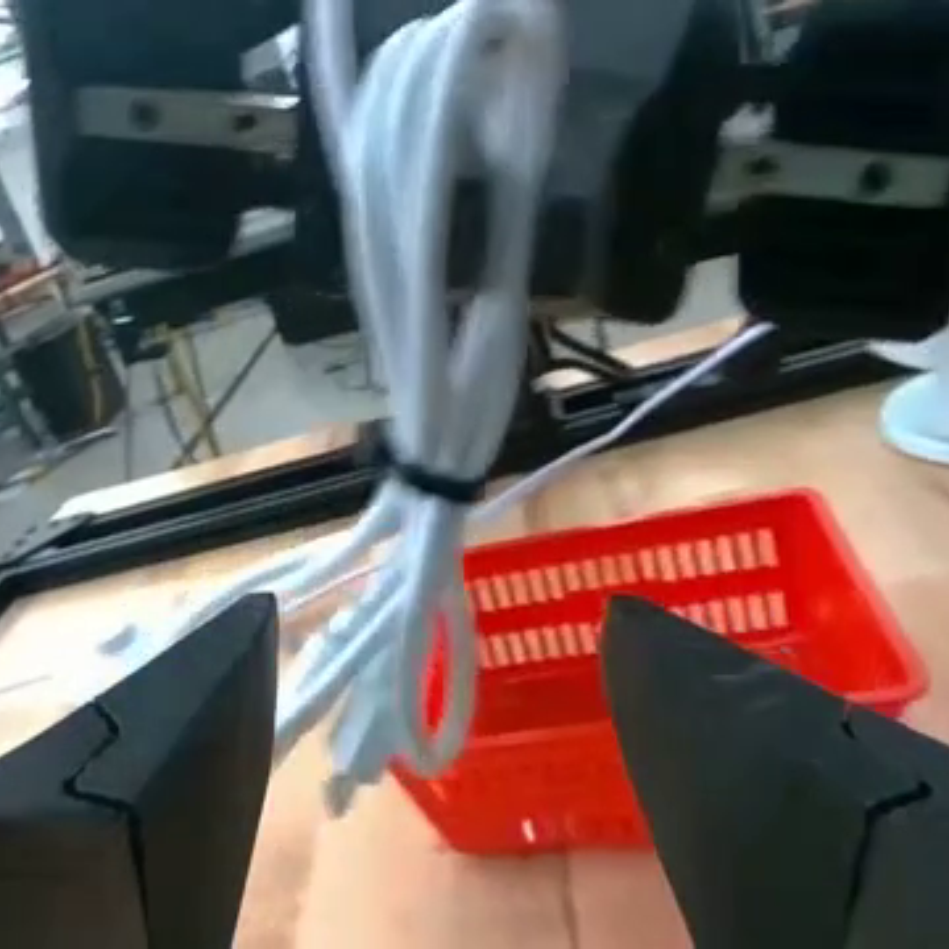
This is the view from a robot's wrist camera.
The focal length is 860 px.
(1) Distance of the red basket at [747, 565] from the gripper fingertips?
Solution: Distance is 33.7 cm.
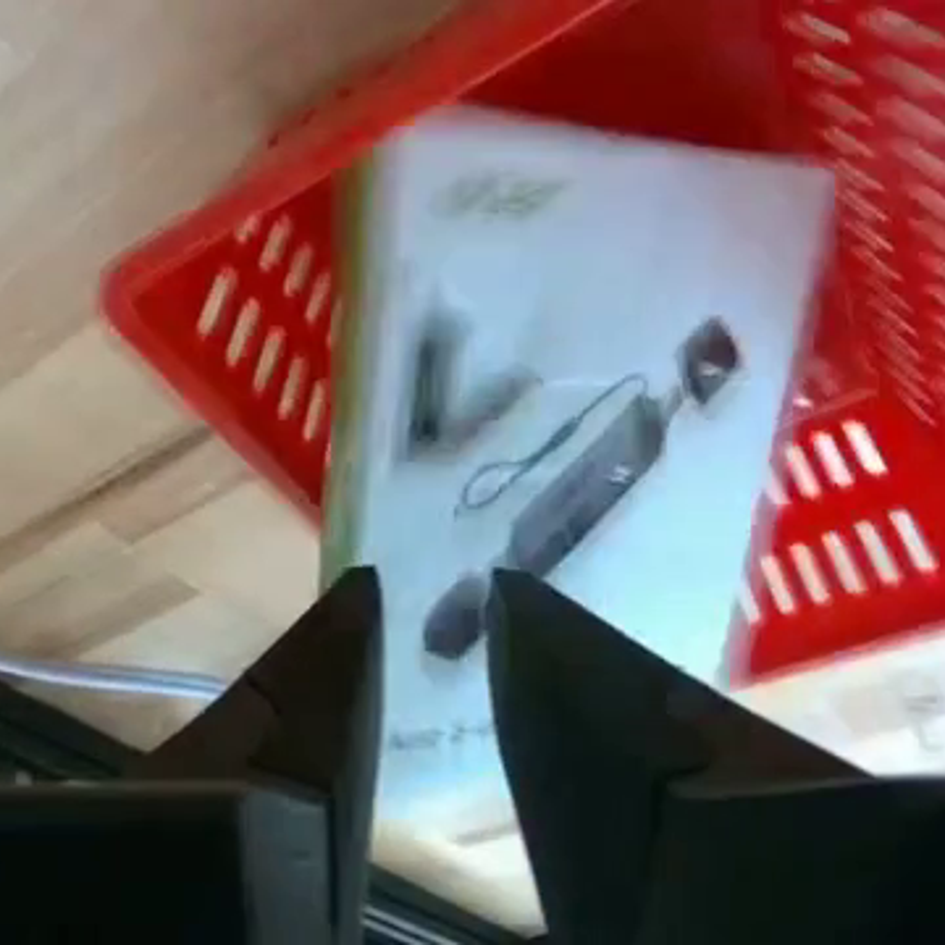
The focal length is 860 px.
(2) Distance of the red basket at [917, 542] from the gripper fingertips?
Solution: Distance is 13.1 cm.
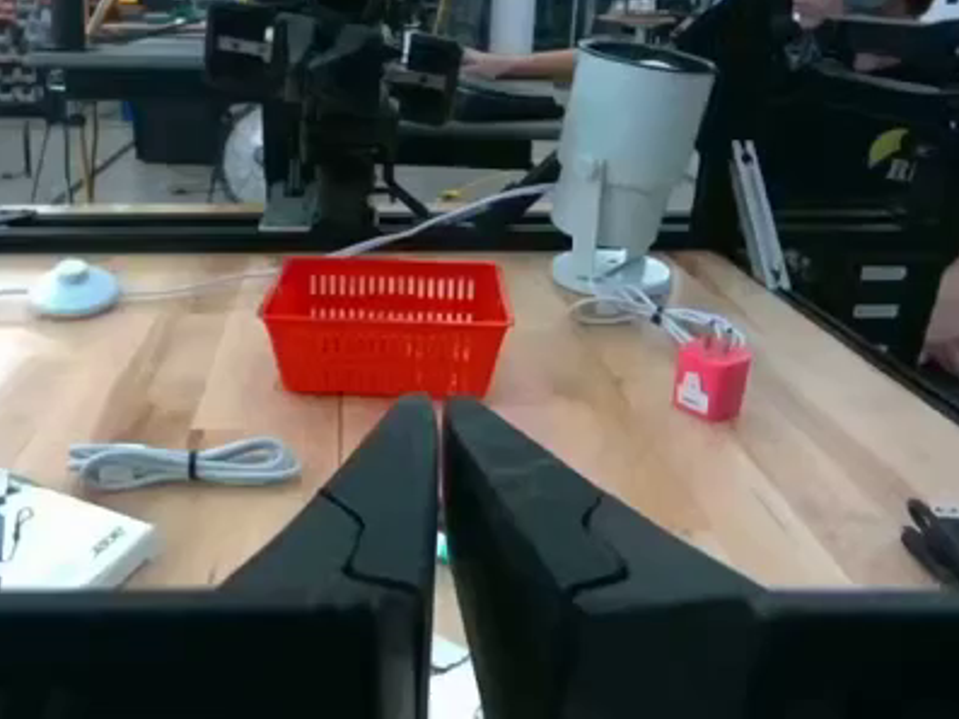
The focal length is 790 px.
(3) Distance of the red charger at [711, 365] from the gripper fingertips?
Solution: Distance is 41.8 cm.
